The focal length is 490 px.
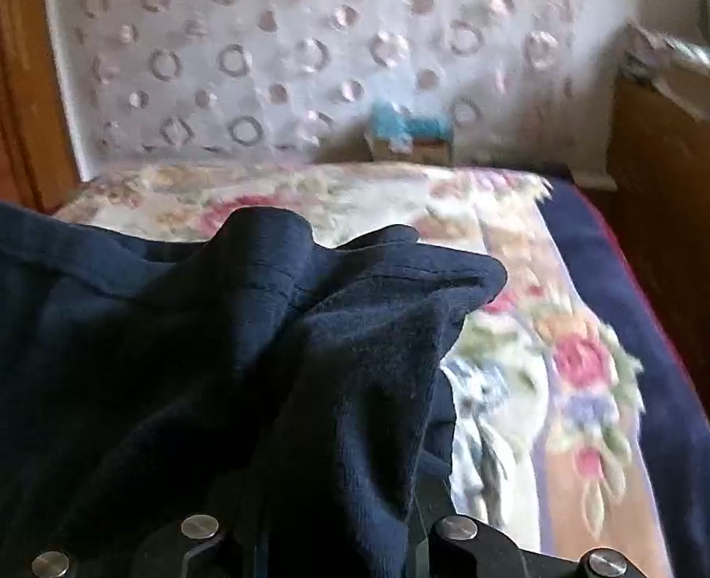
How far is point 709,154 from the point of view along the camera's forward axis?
119.4cm

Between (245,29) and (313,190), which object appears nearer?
(313,190)

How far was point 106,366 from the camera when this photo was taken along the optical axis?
176 mm

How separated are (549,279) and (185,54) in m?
1.701

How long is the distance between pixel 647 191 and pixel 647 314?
1022 mm

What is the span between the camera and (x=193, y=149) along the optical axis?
205.9cm

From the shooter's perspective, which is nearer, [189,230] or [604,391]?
[604,391]

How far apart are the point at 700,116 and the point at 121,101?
2.230 m

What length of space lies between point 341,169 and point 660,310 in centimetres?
113.0

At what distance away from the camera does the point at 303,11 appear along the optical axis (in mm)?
1729

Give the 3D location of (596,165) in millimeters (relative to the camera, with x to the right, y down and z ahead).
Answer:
(1037, -537, 1956)

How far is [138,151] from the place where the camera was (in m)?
2.086

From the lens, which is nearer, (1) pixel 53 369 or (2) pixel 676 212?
(1) pixel 53 369

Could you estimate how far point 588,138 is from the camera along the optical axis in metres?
1.896

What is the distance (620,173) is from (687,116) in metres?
0.498

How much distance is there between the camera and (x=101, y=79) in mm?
1908

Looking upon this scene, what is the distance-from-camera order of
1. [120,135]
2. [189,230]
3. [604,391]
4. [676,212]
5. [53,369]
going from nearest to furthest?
[53,369] → [604,391] → [189,230] → [676,212] → [120,135]

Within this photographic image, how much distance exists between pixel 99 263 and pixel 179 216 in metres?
1.009

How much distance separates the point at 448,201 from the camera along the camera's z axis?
1.178 m

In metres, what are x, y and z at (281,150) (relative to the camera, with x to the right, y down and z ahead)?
(-0.302, -0.577, 2.036)

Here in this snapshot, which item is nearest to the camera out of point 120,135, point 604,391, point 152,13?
point 604,391

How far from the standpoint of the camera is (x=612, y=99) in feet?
5.908

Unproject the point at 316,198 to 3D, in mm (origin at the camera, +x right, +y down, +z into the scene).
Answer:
(-92, -215, 1200)
